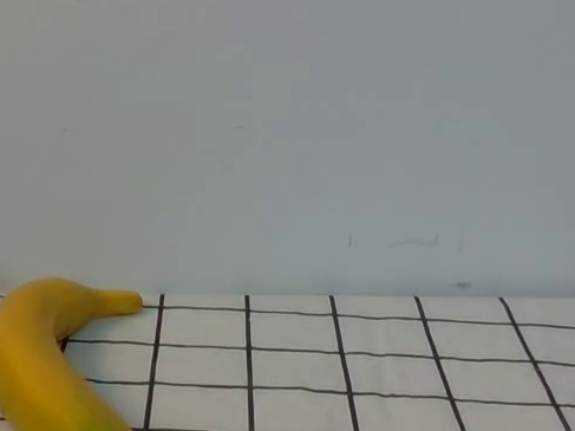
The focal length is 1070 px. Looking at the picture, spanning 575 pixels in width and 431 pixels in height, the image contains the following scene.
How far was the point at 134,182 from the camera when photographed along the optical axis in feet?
1.925

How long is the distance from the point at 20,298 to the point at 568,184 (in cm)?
30.4

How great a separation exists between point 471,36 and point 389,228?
0.114m

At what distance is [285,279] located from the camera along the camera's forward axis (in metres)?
0.620

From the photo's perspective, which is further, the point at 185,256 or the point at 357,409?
the point at 185,256

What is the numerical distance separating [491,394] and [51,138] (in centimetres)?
26.2

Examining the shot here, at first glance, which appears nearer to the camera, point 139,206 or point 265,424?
point 265,424

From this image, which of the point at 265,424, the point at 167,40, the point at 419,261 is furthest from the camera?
the point at 419,261

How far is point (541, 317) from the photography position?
61.4cm

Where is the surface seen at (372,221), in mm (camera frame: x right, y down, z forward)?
(47, 4, 611)

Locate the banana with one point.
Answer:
(50, 384)

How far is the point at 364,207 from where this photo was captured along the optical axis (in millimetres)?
608

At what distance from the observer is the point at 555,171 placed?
0.609 metres

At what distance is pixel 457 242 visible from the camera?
24.50 inches

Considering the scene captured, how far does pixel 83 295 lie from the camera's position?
0.558 meters

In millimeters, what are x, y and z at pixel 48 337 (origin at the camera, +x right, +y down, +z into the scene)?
(-111, 57, 490)

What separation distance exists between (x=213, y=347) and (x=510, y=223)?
0.609 ft

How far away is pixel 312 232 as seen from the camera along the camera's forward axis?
2.002 feet
